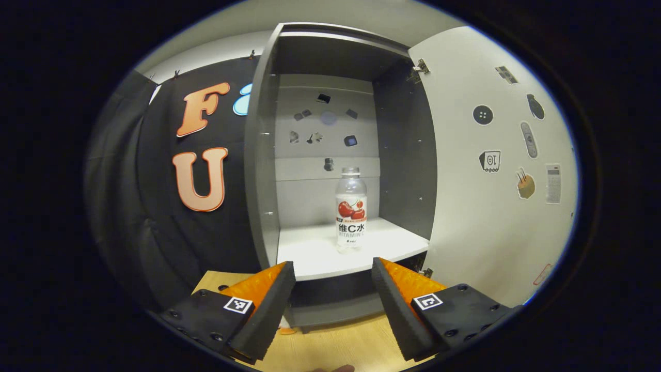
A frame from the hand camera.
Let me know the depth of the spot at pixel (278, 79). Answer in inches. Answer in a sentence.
Looking through the camera, the spot at pixel (278, 79) is about 15.4 inches away.
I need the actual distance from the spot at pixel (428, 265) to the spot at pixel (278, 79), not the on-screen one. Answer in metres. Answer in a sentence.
Going straight from the spot at pixel (428, 265) to the spot at pixel (278, 79) covers 0.733 metres.
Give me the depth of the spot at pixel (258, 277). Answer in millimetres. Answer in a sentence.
From where the picture was taken, the spot at pixel (258, 277) is about 108 millimetres away.
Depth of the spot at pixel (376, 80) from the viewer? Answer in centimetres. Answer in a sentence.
The camera sees the spot at pixel (376, 80) at a depth of 50.1 centimetres.
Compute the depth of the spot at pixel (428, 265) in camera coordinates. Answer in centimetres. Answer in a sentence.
The spot at pixel (428, 265) has a depth from the camera of 32.3 centimetres.
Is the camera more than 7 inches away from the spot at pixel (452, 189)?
yes
